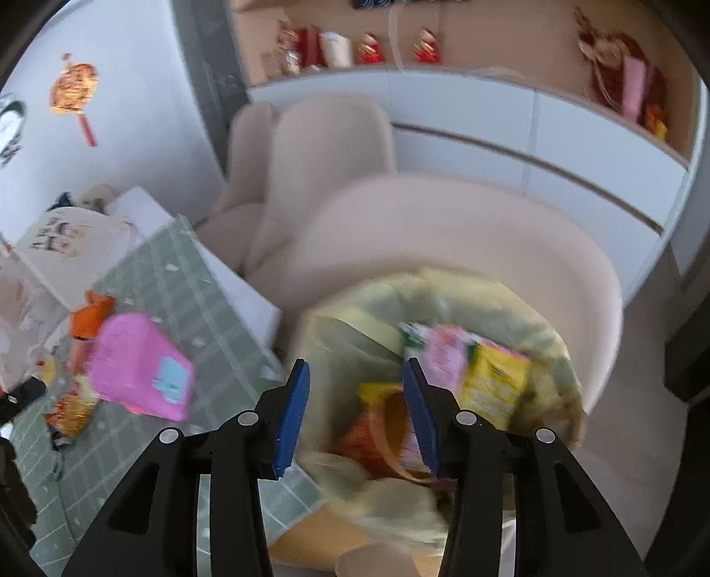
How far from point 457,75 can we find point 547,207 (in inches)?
22.06

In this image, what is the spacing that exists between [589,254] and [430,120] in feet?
2.138

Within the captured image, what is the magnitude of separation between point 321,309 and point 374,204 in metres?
0.106

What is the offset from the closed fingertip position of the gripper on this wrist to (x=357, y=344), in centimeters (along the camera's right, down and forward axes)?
(0.0, 0.1, 9.2)

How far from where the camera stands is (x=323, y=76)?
2.353 feet

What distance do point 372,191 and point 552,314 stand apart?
20.2 cm

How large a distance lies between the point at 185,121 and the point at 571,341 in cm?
236.3

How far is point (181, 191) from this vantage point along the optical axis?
5.729 ft

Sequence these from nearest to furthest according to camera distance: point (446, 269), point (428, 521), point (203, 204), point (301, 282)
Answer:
point (428, 521) < point (446, 269) < point (301, 282) < point (203, 204)

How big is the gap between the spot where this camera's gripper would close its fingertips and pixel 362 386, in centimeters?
9.4

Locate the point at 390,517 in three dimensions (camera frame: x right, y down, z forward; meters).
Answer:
(0.017, 0.111, 0.106)

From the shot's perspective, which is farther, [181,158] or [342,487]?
[181,158]

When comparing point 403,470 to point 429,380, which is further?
point 429,380

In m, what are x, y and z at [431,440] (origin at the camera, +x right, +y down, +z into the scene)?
(0.023, 0.043, 0.073)

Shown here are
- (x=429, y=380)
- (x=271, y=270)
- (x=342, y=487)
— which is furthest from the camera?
(x=271, y=270)

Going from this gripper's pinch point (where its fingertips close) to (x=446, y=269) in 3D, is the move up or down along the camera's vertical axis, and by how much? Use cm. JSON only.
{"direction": "up", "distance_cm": 6.3}

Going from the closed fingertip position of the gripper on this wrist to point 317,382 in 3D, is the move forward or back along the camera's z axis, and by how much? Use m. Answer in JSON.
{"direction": "forward", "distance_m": 0.056}

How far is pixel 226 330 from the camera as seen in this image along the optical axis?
28.3 cm

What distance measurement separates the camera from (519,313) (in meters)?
0.204

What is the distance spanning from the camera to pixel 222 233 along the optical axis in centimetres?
104.2

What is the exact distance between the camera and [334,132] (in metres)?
0.674

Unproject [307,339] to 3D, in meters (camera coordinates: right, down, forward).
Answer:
(-0.037, 0.032, 0.207)

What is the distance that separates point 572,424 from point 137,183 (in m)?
2.375

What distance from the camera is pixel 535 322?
0.640 feet

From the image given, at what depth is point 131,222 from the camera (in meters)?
0.576

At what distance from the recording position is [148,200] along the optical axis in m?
0.652

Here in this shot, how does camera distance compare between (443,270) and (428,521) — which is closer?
(428,521)
